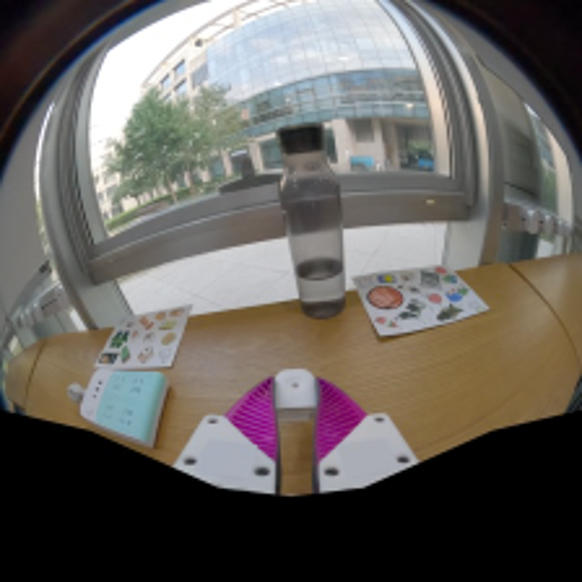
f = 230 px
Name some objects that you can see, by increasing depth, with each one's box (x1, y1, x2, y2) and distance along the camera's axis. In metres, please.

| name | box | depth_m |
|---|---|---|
| turquoise power strip | [81, 369, 169, 447] | 0.190 |
| clear water bottle | [278, 125, 346, 320] | 0.229 |
| sticker sheet | [353, 268, 488, 335] | 0.317 |
| sticker sheet | [96, 304, 192, 369] | 0.338 |

